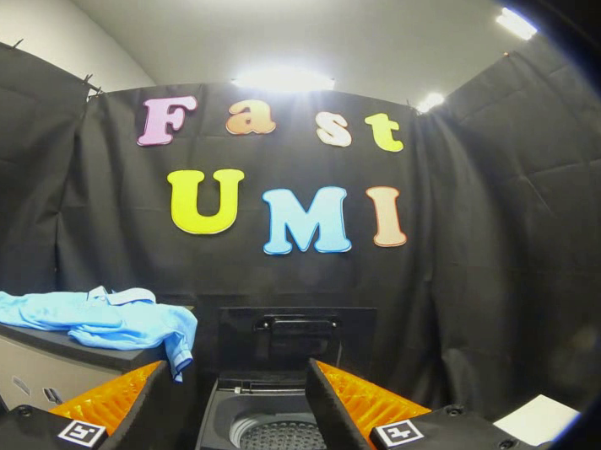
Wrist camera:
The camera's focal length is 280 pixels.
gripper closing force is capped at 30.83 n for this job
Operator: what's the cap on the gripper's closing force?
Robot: 30.83 n
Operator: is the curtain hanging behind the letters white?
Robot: no, it's black
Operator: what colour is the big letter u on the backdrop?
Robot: yellow
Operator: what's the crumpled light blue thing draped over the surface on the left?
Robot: a piece of clothing or cloth
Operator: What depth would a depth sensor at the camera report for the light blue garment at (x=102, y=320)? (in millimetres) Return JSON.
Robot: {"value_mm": 276}
